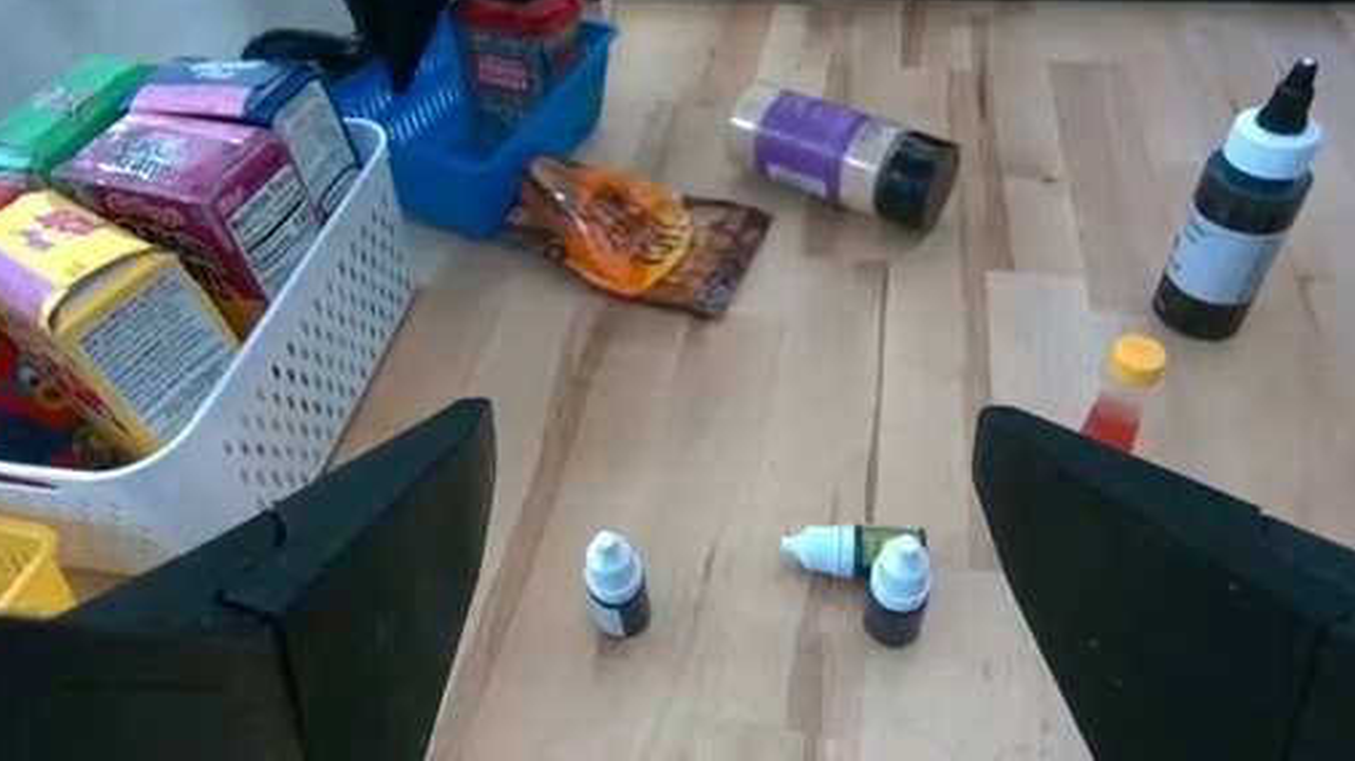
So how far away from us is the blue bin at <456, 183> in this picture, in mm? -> 431 mm
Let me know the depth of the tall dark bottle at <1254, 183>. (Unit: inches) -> 12.2 in
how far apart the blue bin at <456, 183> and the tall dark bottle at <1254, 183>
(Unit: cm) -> 33.8 cm
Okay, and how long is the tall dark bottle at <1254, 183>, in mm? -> 114 mm
